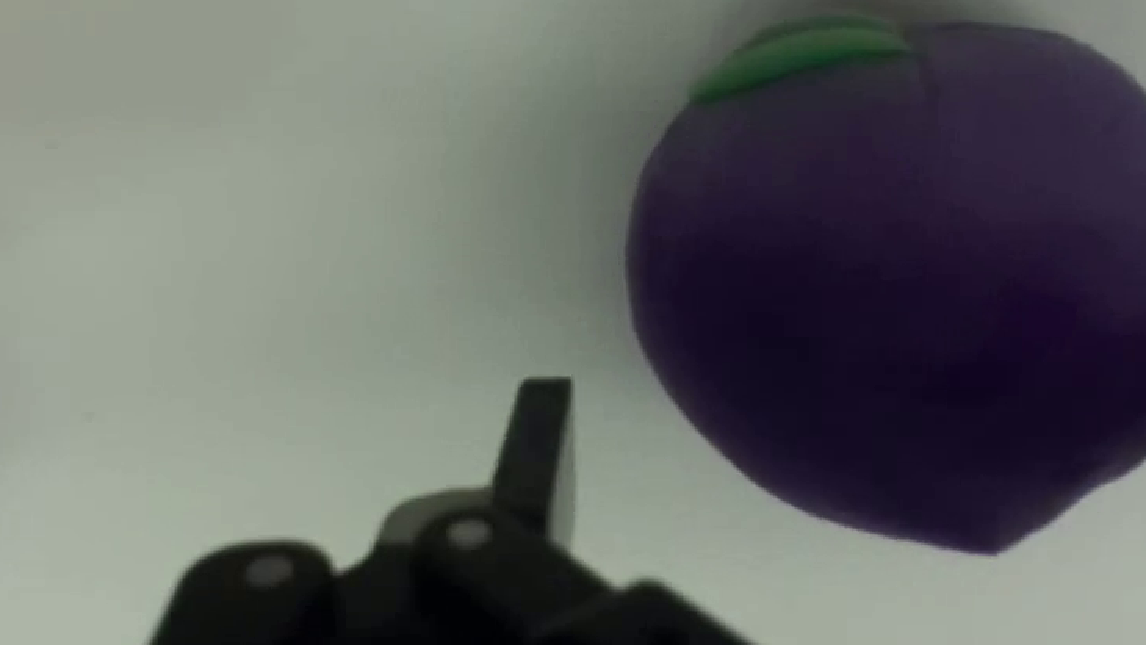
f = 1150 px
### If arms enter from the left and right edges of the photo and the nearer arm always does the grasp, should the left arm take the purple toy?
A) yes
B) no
B

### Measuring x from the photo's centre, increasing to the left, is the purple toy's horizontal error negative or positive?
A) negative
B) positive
A

